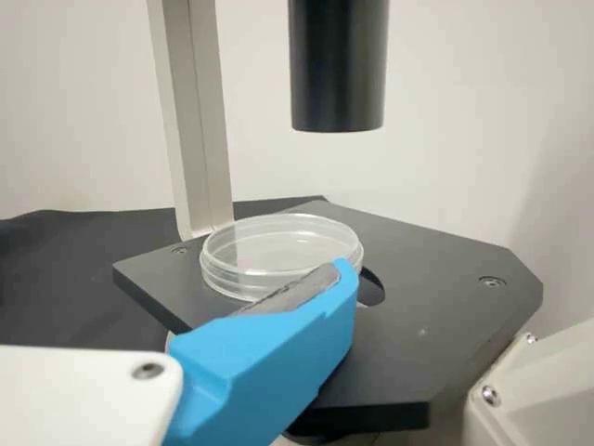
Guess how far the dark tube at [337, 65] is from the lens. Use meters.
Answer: 0.176
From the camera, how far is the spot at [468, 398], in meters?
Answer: 0.146
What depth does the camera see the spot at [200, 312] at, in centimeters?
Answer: 17.9
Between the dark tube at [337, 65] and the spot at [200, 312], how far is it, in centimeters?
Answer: 12.4
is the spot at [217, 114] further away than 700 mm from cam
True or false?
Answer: false
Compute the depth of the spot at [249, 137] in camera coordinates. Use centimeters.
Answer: 86.9
